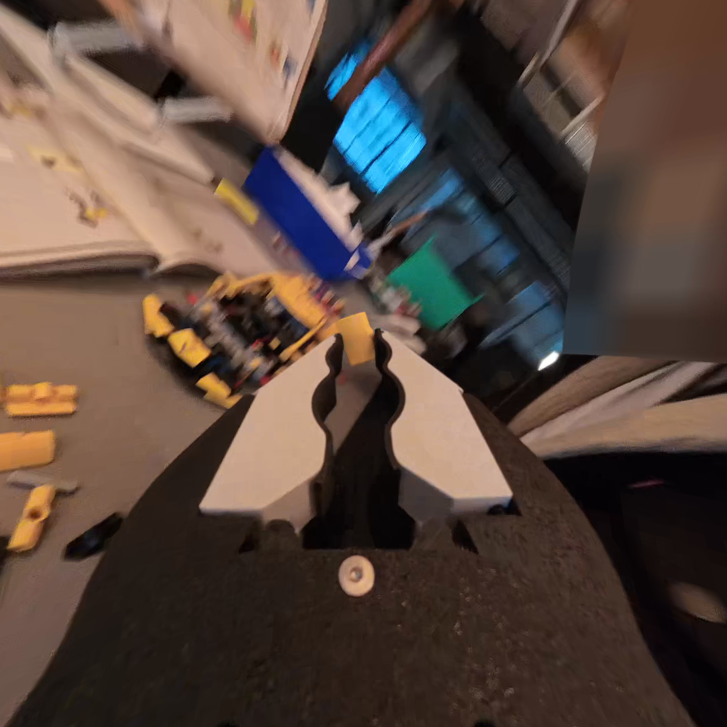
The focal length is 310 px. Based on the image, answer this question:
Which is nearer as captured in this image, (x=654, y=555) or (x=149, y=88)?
(x=654, y=555)

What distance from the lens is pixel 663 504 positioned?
19.4 centimetres

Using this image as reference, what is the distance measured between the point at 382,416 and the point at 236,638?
39.0 centimetres

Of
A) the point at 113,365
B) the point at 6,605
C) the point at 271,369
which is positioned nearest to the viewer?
the point at 6,605

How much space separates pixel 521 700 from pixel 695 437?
225 millimetres

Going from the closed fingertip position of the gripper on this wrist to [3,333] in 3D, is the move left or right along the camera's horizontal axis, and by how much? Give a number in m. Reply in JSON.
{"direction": "left", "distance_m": 0.193}

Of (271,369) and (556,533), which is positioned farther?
(271,369)

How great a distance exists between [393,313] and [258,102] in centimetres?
75.2

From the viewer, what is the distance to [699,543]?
168 mm

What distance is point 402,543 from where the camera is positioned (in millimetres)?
272

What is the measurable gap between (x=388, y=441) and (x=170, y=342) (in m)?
0.20

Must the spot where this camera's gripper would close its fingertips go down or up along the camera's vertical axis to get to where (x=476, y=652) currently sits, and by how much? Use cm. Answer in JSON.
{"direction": "down", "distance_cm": 5.4}

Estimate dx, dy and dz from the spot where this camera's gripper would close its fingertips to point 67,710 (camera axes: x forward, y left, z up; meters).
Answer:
(-0.114, 0.037, -0.058)

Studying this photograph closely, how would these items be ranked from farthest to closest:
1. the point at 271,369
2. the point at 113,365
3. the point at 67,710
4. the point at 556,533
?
1. the point at 271,369
2. the point at 113,365
3. the point at 556,533
4. the point at 67,710

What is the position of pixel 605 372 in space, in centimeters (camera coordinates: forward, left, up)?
(31.0, -24.6, -0.9)

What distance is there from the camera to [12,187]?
19.5 cm

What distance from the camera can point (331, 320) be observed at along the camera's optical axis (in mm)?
564

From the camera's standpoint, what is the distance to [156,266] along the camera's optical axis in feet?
0.88

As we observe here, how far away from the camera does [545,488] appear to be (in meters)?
0.07

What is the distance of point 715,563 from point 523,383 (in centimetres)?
25.2

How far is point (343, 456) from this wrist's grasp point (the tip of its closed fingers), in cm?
19.3

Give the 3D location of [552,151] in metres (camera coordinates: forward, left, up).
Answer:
(3.136, -1.945, 2.182)

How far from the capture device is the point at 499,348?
8.887ft

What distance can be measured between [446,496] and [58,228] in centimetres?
28.4

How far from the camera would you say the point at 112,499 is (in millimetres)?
157

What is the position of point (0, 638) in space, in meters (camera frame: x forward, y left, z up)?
(0.109, 0.129, -0.098)
